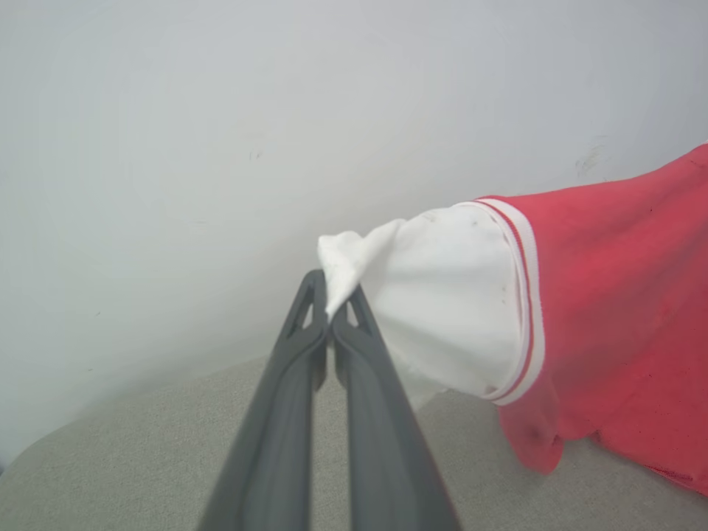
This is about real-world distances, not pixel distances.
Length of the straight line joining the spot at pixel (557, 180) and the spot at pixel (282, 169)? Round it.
Roughly 0.58 m
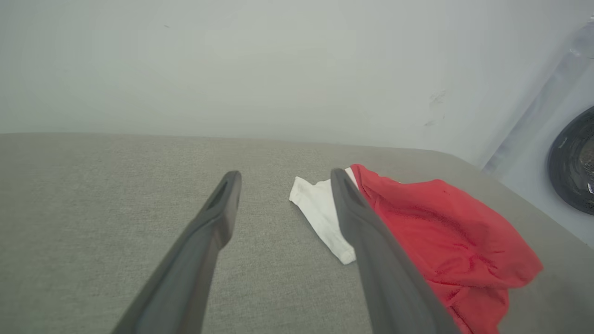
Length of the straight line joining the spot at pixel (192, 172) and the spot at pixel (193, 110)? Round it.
Roughly 0.31 m
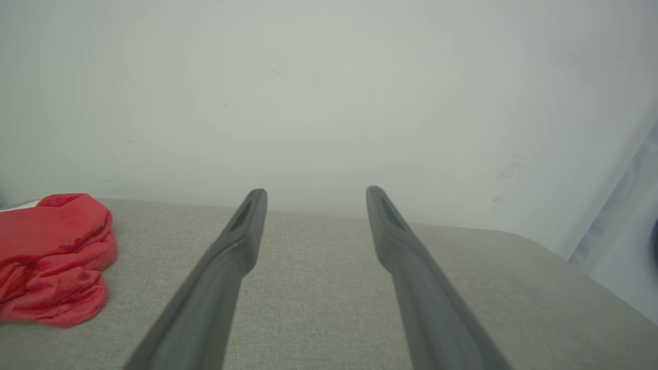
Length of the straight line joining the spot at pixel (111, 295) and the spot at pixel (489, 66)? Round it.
Roughly 0.86 m
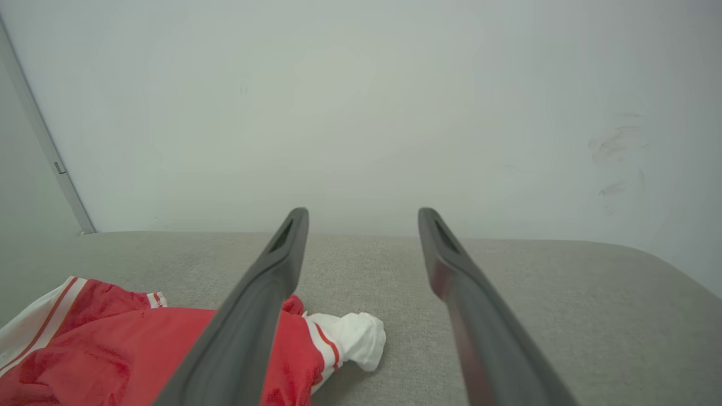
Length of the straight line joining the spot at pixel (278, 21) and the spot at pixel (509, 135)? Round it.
Roughly 0.50 m
